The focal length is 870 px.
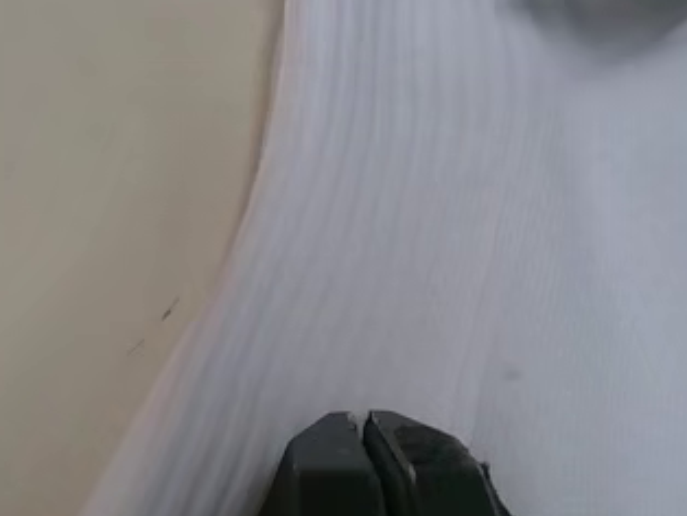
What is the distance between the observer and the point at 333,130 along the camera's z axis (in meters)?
0.124

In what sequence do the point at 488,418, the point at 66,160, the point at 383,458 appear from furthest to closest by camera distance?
the point at 66,160
the point at 488,418
the point at 383,458

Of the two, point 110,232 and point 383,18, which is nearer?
point 110,232

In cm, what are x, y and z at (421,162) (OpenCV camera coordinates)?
(1.1, -1.3, 12.5)

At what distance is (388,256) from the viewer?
11.4cm

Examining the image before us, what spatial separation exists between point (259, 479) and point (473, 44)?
8.3 cm

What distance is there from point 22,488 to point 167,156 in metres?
0.054

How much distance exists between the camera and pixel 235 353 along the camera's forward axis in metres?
0.098

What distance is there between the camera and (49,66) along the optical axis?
139 mm

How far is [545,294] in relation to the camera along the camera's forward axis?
11.6 cm

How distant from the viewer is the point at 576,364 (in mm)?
110

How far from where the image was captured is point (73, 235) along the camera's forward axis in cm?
11.7

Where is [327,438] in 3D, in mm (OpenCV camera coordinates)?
(-2, 18, 85)

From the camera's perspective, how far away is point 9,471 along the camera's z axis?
0.310 ft

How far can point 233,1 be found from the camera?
0.151m

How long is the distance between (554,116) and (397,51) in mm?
26

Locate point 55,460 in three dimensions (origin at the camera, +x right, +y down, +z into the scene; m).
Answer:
(-0.033, 0.023, 0.095)

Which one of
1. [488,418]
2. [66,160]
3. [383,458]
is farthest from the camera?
[66,160]

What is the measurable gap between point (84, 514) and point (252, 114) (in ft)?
0.219

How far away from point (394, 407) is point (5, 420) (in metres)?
0.046

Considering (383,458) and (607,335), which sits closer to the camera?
(383,458)

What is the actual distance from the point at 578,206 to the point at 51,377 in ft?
0.249
